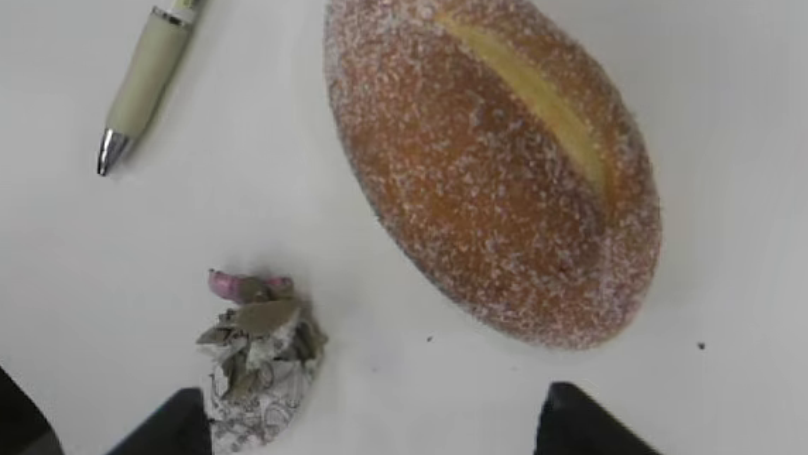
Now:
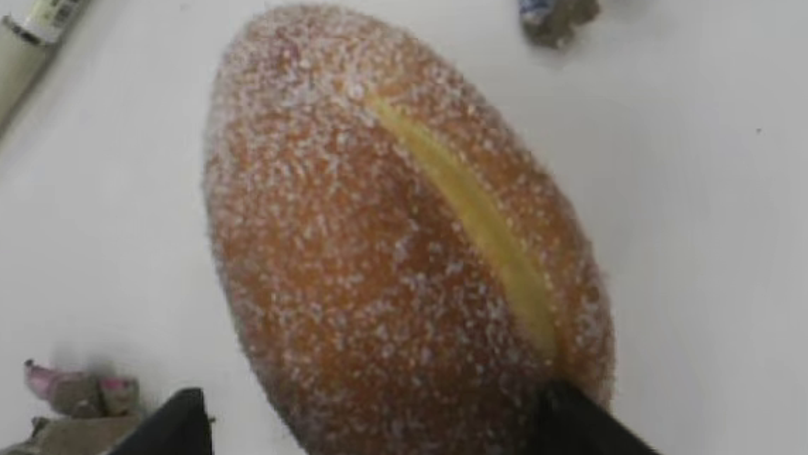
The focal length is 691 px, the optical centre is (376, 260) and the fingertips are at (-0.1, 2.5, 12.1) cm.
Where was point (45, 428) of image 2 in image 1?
[236, 313]
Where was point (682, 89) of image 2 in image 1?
out of view
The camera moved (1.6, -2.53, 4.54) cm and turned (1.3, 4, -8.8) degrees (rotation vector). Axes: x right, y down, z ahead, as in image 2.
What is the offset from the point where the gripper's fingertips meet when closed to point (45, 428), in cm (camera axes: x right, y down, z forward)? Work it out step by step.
Same point in image 1: (236, 313)
Lens distortion: small
Without the rotation = (236, 313) rotated by (-1.3, -4, 8.8) degrees = (177, 304)
Shift in x = 177 - 45 = 132 px
Pixels from centre = 177 - 376 = -199 px
Depth = (focal length * move right - pixels from centre * move ahead) / shift = (691 * 1.6 - (-199) * 4.54) / 132 = (1105.6 - (-903.46)) / 132 = 2009.06 / 132 = 15.2 cm
Right of the camera = (x - centre x) * depth / focal length = (45 - 376) * 15.2 / 691 = -7.3 cm
Down from the camera = (y - centre y) * depth / focal length = (428 - 260) * 15.2 / 691 = 3.7 cm
Offset = (right, down, depth) - fingertips = (-7.3, 3.7, 15.2) - (-0.1, 2.5, 12.1) = (-7.2, 1.2, 3.1) cm
If I closed now, would that point be between the fingertips? no
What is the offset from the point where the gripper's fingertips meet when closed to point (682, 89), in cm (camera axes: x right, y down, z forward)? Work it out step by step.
Same point in image 1: out of view, so can't triangulate
Depth by eye ~ 15.1 cm
Right of the camera = (x - centre x) * depth / focal length = (682 - 376) * 15.1 / 691 = 6.7 cm
Down from the camera = (y - centre y) * depth / focal length = (89 - 260) * 15.1 / 691 = -3.7 cm
Offset = (right, down, depth) - fingertips = (6.7, -3.7, 15.1) - (-0.1, 2.5, 12.1) = (6.8, -6.2, 3.0) cm
If I closed now, would that point be between the fingertips? no
